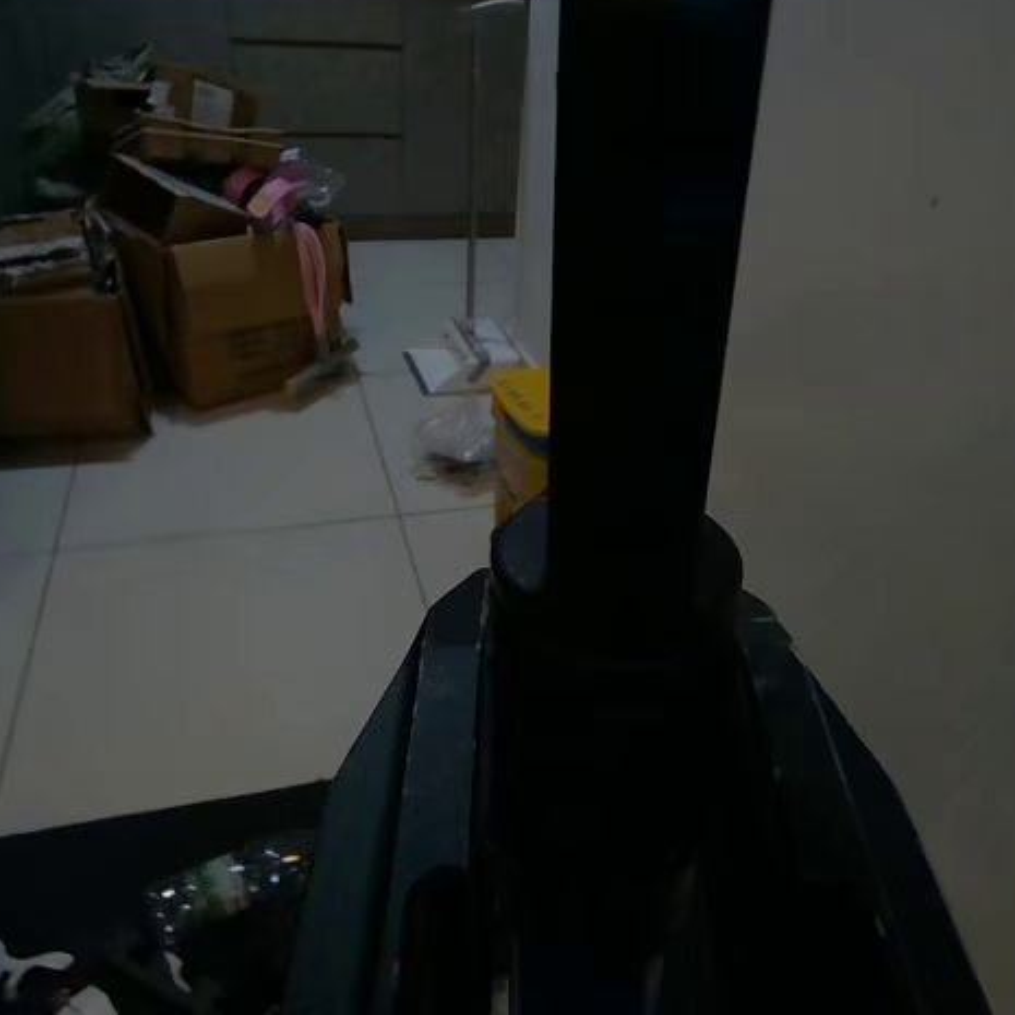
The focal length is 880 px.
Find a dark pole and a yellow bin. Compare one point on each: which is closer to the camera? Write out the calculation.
Dark pole: pixel (662, 49), depth ≈ 6.0 cm
Yellow bin: pixel (520, 391), depth ≈ 110.5 cm
Comparison: 6.0 < 110.5
Closer: dark pole
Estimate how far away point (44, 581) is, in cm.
109.5
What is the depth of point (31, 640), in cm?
101.6
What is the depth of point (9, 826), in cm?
83.5
